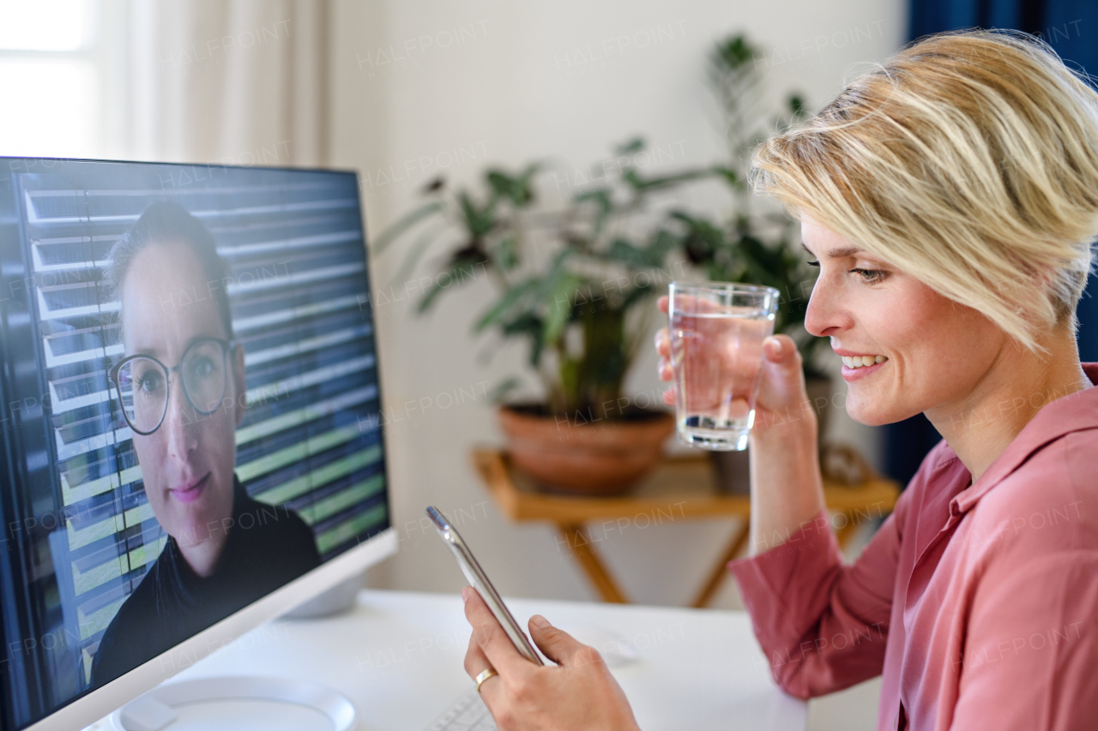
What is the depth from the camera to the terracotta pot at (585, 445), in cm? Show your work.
Edge pixels: (499, 423), (674, 425)
Real size across the view ≈ 35.7 cm
Size in the image = √((674 - 499)² + (425 - 423)²) = 175 px
Focal length ≈ 910 px
Distance from the camera = focal length · real size / size in the image = 910 · 35.7 / 175 = 185.6 cm
